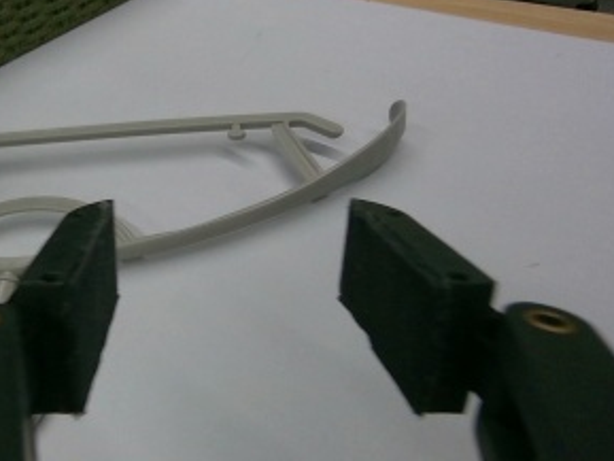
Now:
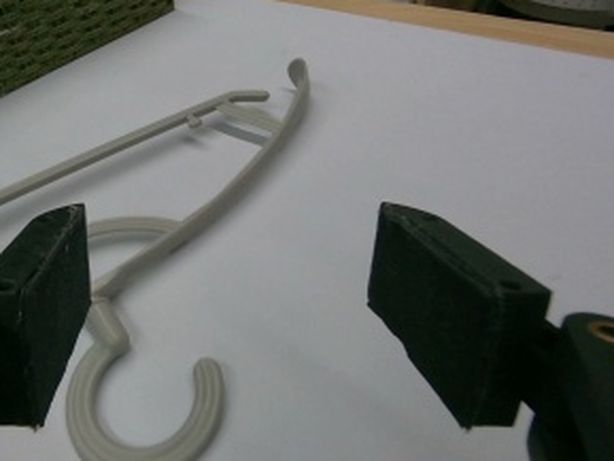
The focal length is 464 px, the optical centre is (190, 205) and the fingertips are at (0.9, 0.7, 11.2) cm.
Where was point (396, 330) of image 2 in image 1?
[362, 322]
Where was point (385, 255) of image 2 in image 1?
[353, 250]
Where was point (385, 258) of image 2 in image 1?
[353, 252]
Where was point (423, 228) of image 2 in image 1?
[386, 223]
